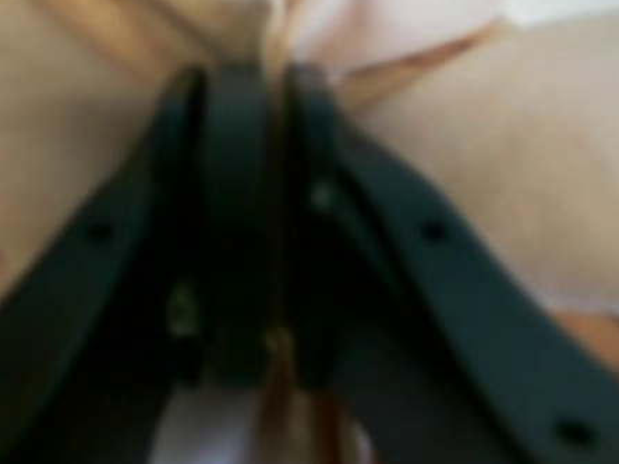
**Question:** For my depth test, please say which of the spot at x=427, y=211 and the spot at x=494, y=397 is the farther object.
**Answer:** The spot at x=427, y=211.

**Question:** Need to know if the spot at x=358, y=212 is further from the camera than the spot at x=427, y=28.
**Answer:** No.

**Question:** what depth is the spot at x=456, y=117 at
**Answer:** 5.0 inches.

**Question:** Could you estimate how far the spot at x=481, y=24 is from the camera?
**Answer:** 4.9 inches.

**Question:** What's the camera's distance to the spot at x=533, y=88?
**Answer:** 4.9 inches.

